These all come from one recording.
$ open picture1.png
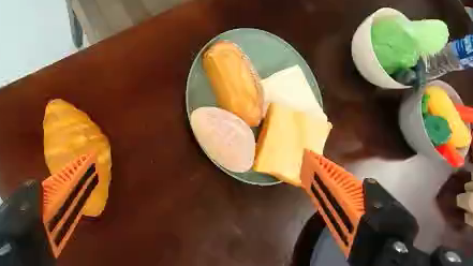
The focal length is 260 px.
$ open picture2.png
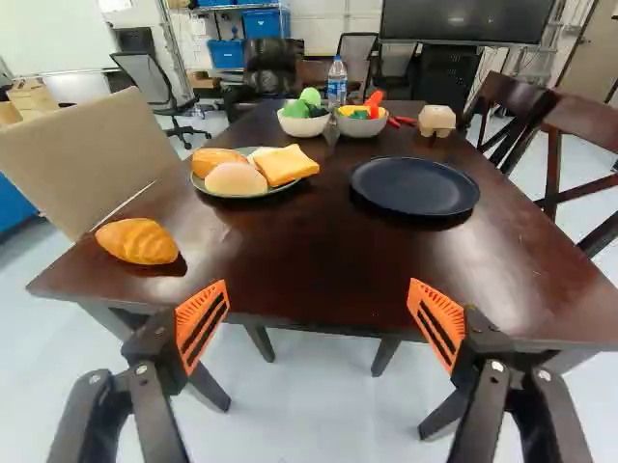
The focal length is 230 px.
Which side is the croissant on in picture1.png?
left
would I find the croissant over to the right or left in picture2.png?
left
